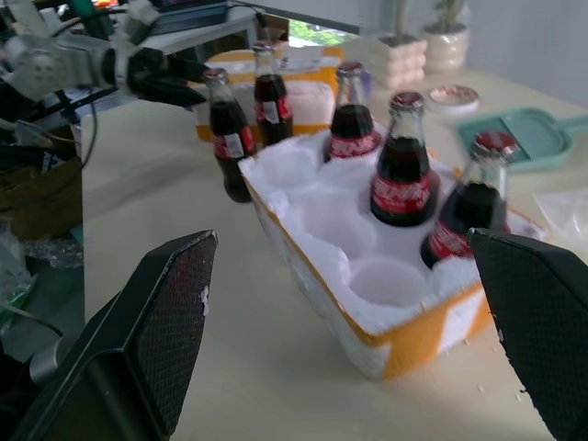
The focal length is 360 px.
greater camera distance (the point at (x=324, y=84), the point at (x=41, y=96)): The point at (x=324, y=84)
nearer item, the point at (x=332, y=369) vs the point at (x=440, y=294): The point at (x=440, y=294)
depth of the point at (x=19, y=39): 16.5 in
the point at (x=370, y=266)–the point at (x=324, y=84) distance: 13.4 in
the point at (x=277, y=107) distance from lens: 19.3 in
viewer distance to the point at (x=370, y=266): 12.0 in
